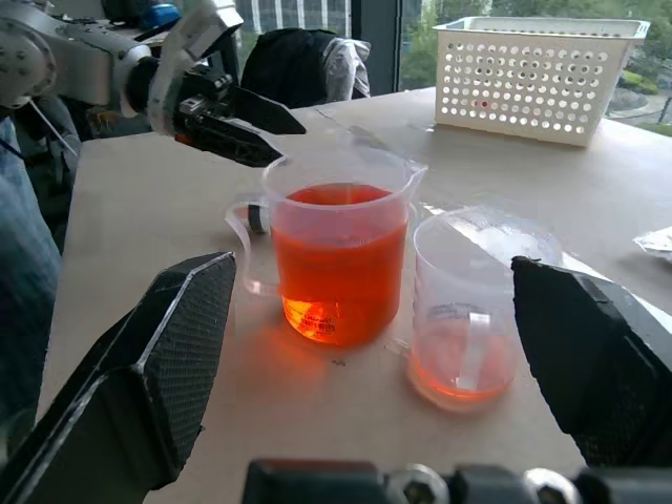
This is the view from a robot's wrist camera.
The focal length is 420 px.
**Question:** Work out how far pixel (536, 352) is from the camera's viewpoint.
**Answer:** approx. 9.0 cm

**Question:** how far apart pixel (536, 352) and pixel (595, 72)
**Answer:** approx. 54.4 cm

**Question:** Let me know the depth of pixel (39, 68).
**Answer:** approx. 30.9 cm

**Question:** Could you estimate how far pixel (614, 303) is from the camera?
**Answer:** approx. 7.1 cm

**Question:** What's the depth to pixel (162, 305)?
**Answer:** approx. 7.1 cm

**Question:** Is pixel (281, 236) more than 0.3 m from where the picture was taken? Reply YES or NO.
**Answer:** NO

